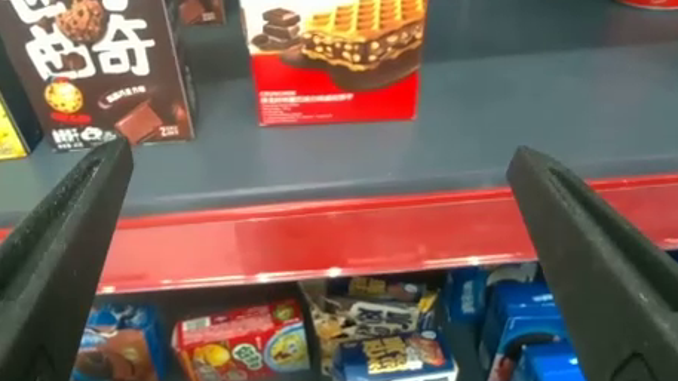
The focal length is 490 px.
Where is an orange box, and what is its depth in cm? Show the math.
Position in the image: (244, 344)
Opposite edges: (178, 357), (304, 332)
Size in pixels = sqrt((304 - 178)**2 + (357 - 332)**2) = 128 px
Physical size ~ 15.1 cm
Distance from the camera = focal length * physical size / size in pixels = 490 * 15.1 / 128 = 57.8 cm
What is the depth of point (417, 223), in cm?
25.8
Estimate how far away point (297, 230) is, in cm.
25.9
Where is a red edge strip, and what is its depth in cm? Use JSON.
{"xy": [448, 230], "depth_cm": 25.9}
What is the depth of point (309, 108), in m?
0.296
